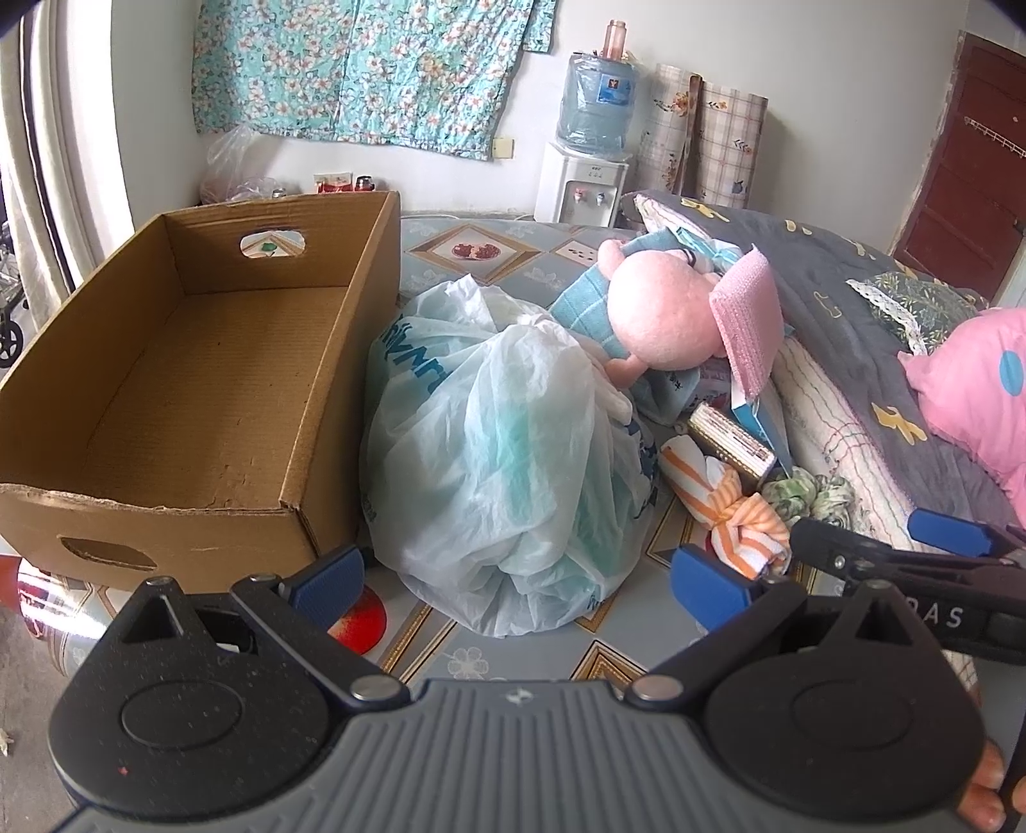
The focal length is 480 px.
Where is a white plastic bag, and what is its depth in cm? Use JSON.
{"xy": [494, 461], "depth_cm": 23.2}
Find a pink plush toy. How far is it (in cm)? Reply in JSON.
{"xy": [660, 314], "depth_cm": 32.0}
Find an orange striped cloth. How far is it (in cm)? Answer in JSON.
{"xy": [739, 511], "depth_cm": 29.5}
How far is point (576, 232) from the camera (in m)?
0.664
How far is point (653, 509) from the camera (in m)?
0.333
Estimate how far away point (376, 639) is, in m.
0.247
